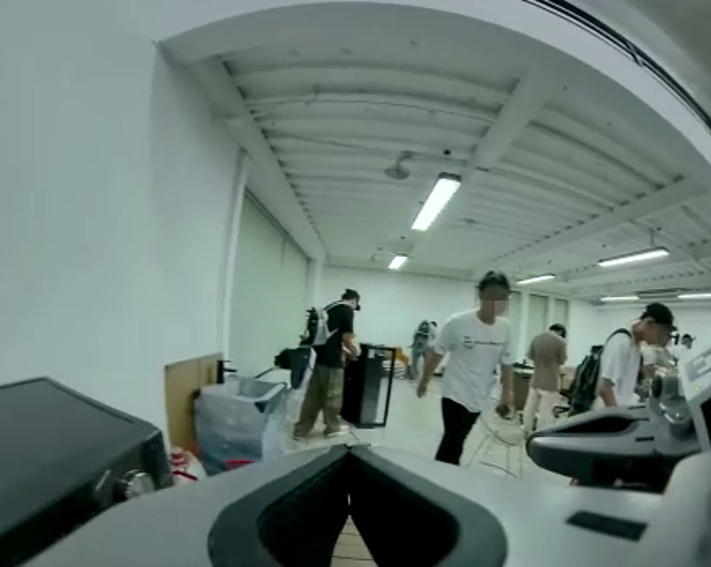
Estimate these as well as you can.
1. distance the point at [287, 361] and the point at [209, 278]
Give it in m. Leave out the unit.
2.66
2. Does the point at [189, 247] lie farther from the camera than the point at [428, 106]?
Nope
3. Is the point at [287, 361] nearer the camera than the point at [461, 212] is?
Nope
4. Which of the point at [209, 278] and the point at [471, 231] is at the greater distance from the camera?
point at [471, 231]
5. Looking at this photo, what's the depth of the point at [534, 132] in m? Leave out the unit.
1.58
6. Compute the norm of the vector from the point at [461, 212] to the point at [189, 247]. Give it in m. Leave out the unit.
3.10
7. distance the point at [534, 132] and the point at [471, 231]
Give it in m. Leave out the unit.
2.16
